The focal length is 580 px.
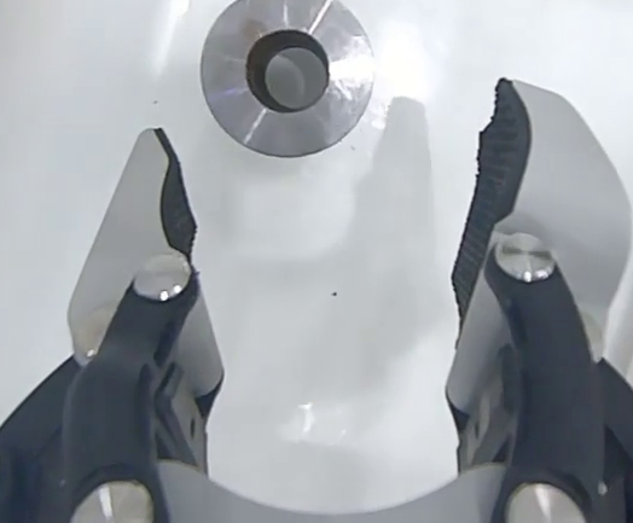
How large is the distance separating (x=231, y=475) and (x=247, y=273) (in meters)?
0.069

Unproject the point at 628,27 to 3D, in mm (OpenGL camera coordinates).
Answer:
(97, 71, -162)

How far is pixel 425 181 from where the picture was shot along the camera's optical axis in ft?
0.587

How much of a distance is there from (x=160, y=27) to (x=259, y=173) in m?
0.053

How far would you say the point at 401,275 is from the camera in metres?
0.188

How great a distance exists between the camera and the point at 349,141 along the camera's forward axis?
0.577ft

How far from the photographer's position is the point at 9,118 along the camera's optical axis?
0.573ft

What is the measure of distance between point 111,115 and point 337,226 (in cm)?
7.6

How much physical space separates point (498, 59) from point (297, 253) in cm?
8.7

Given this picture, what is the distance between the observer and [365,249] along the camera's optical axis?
186mm

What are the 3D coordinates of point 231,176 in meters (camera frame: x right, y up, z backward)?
(-0.027, 0.026, -0.180)

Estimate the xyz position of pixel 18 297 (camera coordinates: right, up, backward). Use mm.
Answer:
(-92, -11, -191)

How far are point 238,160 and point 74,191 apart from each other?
5.0 cm

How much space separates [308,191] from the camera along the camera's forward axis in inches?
7.12

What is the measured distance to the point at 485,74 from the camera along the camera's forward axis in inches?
6.64

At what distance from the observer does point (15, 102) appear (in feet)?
0.568

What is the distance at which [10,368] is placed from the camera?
19.8 centimetres

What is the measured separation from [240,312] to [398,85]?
0.087 m
